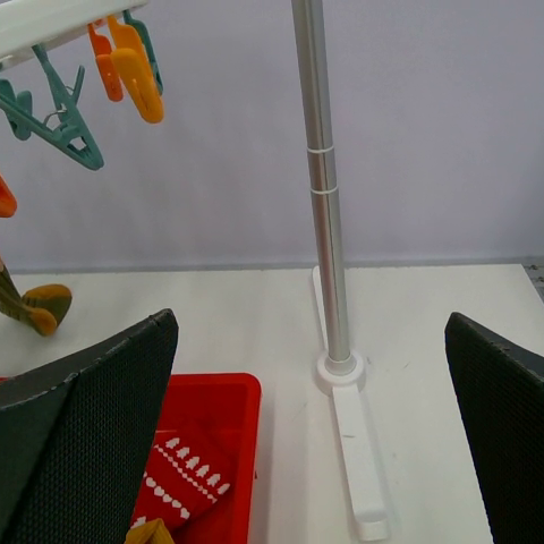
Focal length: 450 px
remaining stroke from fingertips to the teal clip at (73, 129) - 126 millimetres
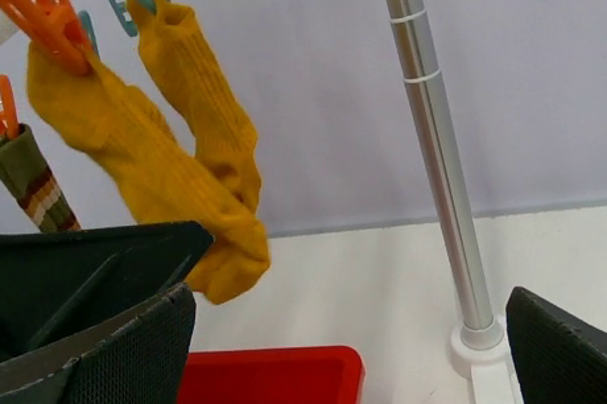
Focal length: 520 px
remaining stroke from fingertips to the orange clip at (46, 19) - 108 millimetres
